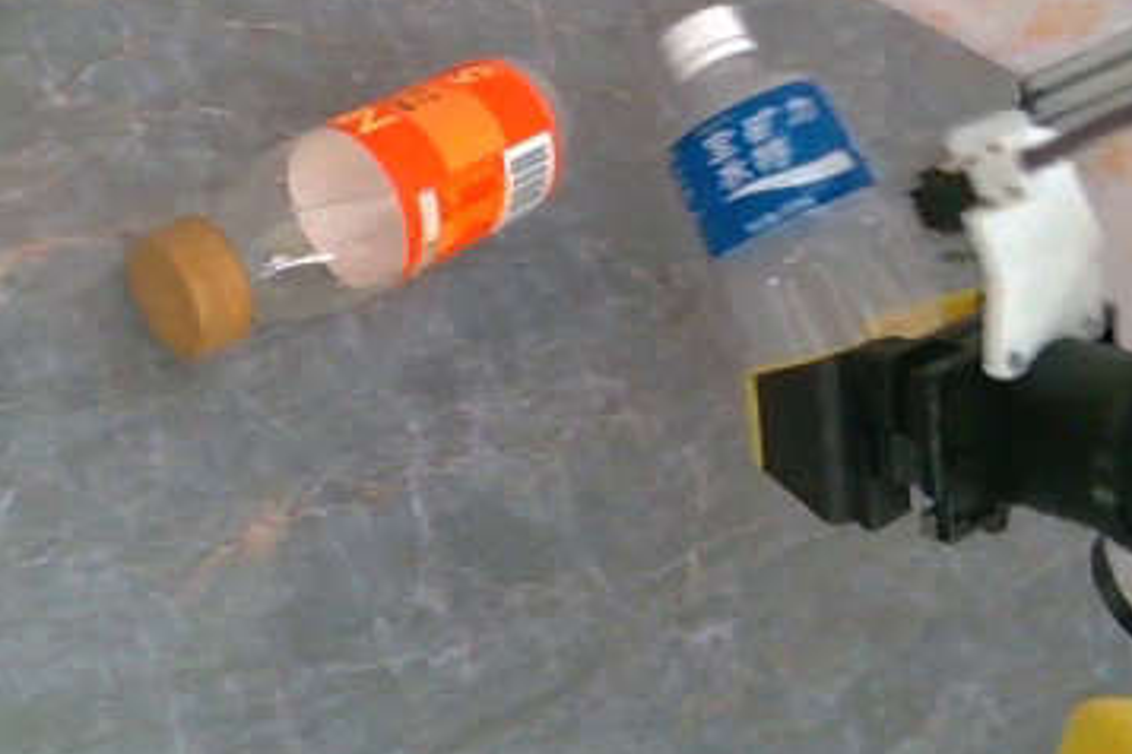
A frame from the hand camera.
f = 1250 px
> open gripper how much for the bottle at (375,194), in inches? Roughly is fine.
The real width of the bottle at (375,194) is roughly 2 in.
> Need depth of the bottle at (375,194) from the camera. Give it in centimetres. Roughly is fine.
The distance between the lens and the bottle at (375,194) is 38 cm.
